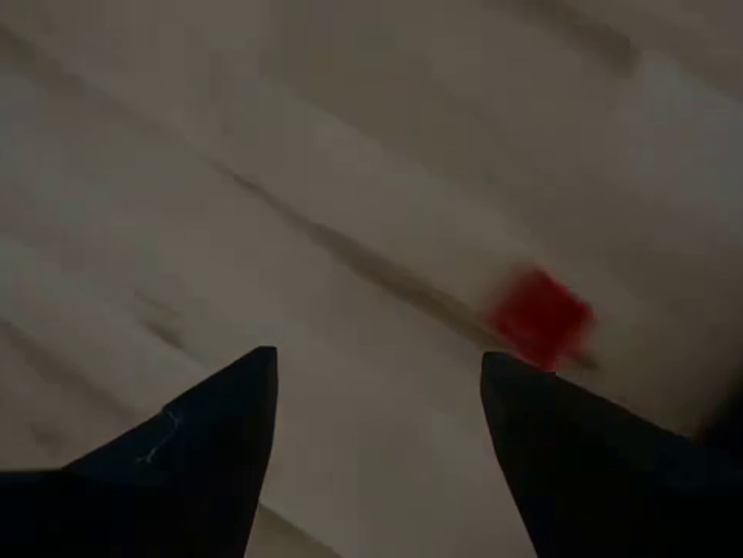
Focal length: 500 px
**Question:** Quick check: fingertips to the small red block, along the approach axis, how far? No need to be exact. Reply in plain English.
**Answer:** The small red block lies ahead of the gripper tips, along the gripper axis, by 4 inches.

**Question:** Tell me whether the small red block is left or right of the end effector. Reply in plain English.
**Answer:** The side of the gripper that the small red block is on is the right.

